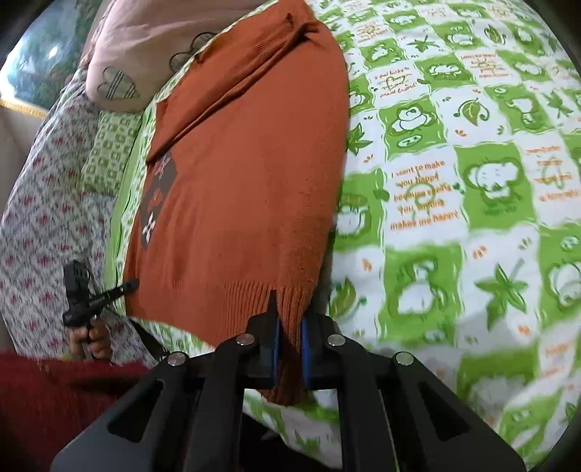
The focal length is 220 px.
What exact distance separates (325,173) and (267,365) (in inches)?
4.11

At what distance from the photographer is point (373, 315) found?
10.0 cm

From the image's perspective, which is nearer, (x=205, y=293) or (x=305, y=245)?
(x=305, y=245)

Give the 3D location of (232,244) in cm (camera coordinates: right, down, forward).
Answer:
(-4.4, 0.2, 17.2)

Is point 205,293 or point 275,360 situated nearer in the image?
point 275,360

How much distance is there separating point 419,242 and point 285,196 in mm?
87

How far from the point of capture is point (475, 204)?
0.07m

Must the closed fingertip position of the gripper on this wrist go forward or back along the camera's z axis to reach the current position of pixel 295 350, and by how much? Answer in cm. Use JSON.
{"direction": "back", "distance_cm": 3.0}

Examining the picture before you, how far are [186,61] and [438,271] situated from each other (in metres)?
0.70

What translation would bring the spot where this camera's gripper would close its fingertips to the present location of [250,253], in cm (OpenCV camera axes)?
(-2.9, -2.8, 3.1)

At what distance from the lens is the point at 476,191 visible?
0.245 ft

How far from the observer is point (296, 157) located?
144mm

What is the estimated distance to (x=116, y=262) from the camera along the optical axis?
1.528ft

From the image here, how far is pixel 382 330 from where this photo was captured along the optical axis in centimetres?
9.5

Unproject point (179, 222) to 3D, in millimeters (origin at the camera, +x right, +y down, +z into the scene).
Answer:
(-123, -22, 231)

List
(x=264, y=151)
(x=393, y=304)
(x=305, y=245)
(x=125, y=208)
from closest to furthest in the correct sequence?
(x=393, y=304) < (x=305, y=245) < (x=264, y=151) < (x=125, y=208)

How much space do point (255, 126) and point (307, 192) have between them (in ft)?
0.37

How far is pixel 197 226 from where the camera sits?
210 millimetres

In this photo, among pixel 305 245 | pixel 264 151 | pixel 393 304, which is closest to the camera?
pixel 393 304

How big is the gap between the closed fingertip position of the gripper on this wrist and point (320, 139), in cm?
10.4

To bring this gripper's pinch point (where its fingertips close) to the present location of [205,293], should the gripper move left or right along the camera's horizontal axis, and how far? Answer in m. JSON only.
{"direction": "left", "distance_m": 0.072}

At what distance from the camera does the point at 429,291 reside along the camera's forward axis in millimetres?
85

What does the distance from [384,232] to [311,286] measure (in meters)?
0.04

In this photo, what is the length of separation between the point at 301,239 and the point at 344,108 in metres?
0.09

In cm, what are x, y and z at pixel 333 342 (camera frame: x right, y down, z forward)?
(1.6, 3.7, 7.6)

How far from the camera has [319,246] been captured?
0.12 metres

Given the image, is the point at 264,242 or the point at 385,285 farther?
the point at 264,242
